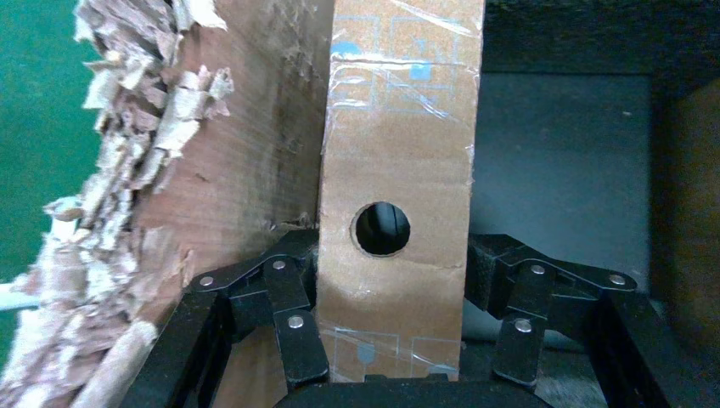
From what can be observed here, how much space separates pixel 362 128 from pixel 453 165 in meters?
0.033

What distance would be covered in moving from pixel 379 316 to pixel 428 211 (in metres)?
0.039

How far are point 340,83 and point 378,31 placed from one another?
2.1cm

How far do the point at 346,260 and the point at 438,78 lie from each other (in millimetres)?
68

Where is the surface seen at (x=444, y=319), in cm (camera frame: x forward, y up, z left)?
(12.4, -3.7, -2.8)

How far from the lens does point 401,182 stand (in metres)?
0.124

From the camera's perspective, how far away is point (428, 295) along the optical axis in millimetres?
124

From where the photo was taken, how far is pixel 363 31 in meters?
0.124

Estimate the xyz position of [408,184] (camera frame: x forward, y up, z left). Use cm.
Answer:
(12.4, 0.8, -1.6)

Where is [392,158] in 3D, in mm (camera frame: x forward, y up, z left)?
(124, 17, -11)

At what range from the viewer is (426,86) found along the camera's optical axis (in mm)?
122

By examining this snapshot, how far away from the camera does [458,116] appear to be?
0.398ft

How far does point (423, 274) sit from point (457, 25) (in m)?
0.083

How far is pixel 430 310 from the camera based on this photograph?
0.406 feet

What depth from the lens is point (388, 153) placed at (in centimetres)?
12.4

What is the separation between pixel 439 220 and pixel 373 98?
4.7cm

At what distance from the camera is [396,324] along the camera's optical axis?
125 millimetres

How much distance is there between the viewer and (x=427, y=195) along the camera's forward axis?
0.123 metres
